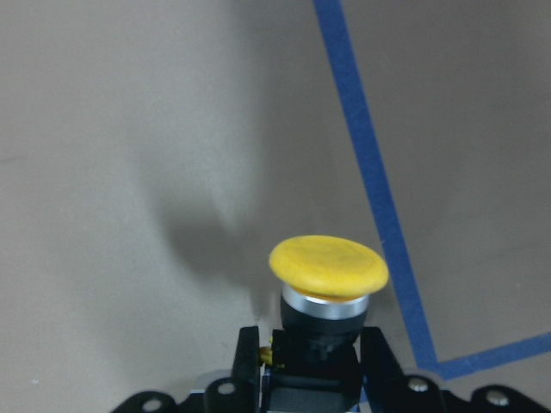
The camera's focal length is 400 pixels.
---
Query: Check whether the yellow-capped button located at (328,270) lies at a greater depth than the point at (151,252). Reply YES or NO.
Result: NO
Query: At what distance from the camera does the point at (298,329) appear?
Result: 13.8cm
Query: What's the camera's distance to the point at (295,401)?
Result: 13.8cm
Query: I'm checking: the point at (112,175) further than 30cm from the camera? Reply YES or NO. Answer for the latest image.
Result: NO
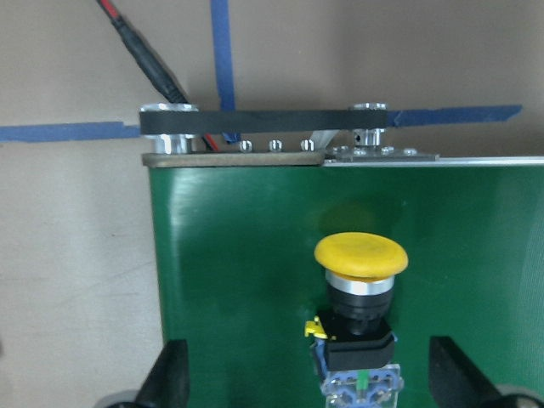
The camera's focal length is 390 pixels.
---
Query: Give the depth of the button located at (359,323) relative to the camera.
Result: 17.4cm
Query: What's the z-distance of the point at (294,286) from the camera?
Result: 19.0cm
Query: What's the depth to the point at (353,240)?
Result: 18.0cm
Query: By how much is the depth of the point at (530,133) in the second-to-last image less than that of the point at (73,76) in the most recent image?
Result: 6.3cm
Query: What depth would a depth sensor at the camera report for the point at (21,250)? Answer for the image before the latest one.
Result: 17.8cm
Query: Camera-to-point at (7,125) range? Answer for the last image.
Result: 23.0cm
